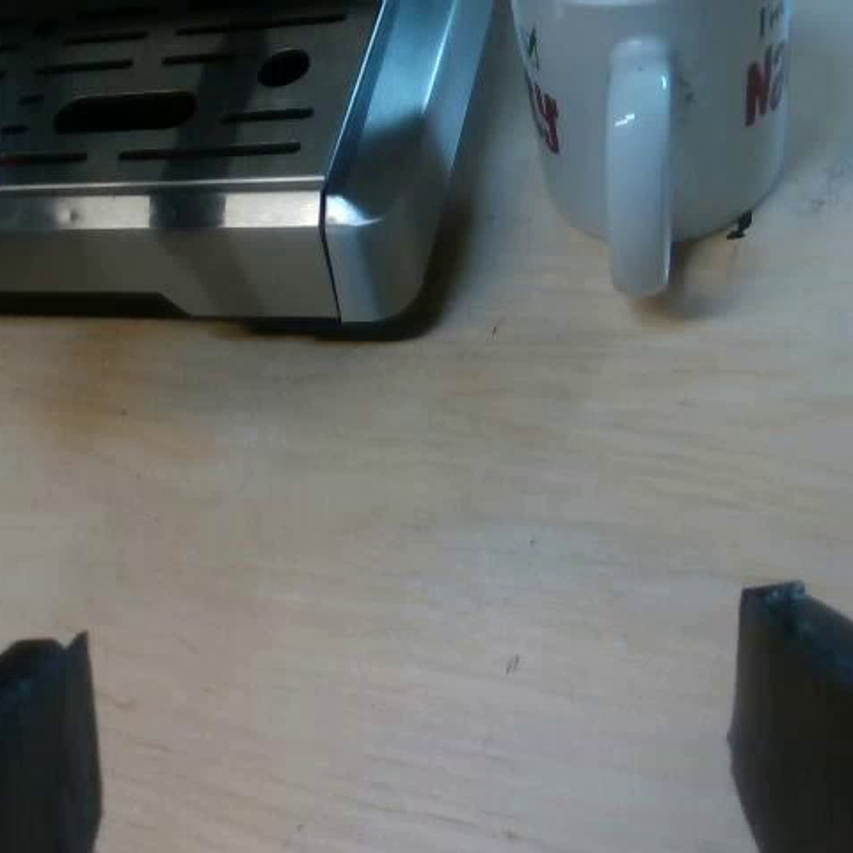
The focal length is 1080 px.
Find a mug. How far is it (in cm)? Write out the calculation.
Pixel: (718, 150)
Edge pixels: (542, 149), (786, 149)
Size in the image = 786 - 542 = 244 px
Actual size ≈ 7.8 cm
Distance = focal length * actual size / size in the image = 1080 * 7.8 / 244 = 34.5 cm
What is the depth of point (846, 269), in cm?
33.8
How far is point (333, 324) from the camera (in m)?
0.38
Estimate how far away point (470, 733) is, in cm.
28.9
